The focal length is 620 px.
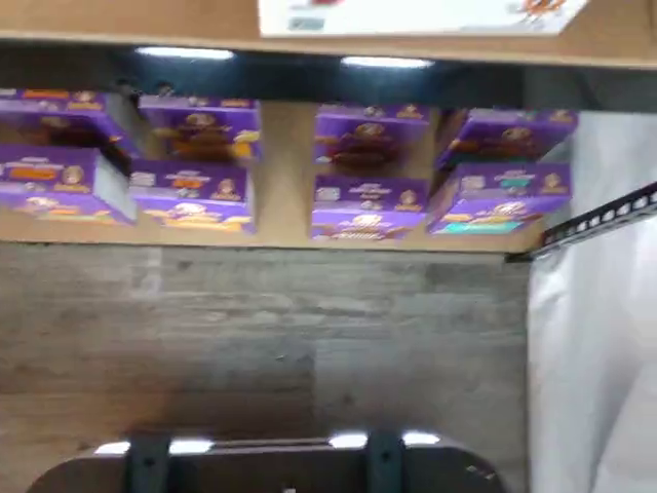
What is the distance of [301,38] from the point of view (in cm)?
29.2

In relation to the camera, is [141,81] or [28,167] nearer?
[141,81]

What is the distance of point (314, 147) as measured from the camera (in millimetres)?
870

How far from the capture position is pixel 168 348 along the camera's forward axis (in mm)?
978

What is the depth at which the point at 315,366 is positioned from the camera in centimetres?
98.6

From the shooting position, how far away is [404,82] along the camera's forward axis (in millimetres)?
332

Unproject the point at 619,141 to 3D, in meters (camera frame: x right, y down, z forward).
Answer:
(0.444, -0.183, 0.980)

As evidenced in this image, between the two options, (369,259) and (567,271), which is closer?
(567,271)

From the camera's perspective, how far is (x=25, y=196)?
73.9 centimetres

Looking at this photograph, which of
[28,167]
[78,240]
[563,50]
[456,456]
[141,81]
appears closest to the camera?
[563,50]

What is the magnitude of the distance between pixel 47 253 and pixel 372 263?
20.27 inches

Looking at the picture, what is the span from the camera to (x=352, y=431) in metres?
0.98

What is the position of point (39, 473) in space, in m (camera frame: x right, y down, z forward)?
(-0.451, 0.327, 0.943)

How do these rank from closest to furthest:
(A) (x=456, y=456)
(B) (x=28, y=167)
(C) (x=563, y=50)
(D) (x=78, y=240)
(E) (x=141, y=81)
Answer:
(C) (x=563, y=50)
(E) (x=141, y=81)
(A) (x=456, y=456)
(B) (x=28, y=167)
(D) (x=78, y=240)

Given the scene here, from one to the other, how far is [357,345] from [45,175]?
0.52 m

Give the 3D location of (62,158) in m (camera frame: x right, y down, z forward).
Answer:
(-0.321, -0.115, 0.728)

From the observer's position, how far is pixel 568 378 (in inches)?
37.49

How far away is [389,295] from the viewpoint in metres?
1.01

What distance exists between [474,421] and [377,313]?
0.23m

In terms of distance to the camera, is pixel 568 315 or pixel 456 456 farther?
pixel 568 315

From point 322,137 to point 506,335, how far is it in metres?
0.45

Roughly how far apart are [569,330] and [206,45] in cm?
80.6

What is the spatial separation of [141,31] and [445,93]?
0.16 metres
